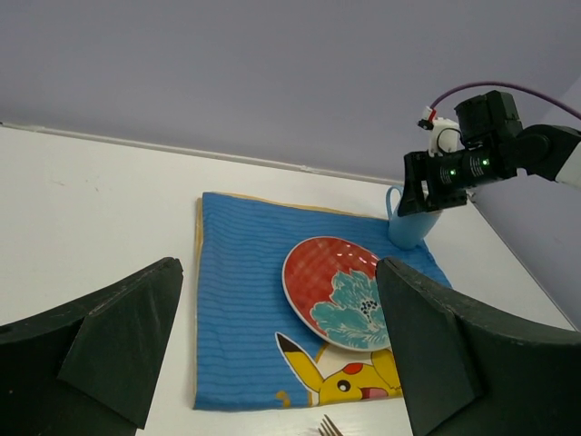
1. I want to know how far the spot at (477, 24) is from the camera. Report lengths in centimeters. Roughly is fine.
About 68 centimeters.
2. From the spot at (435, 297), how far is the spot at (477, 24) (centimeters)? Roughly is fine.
About 78 centimeters.
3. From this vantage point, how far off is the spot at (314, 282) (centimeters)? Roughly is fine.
About 57 centimeters.
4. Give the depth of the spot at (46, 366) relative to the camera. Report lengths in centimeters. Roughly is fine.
About 7 centimeters.
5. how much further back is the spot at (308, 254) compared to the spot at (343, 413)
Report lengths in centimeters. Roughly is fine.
About 16 centimeters.
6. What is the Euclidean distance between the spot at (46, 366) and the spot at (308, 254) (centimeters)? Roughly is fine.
About 53 centimeters.
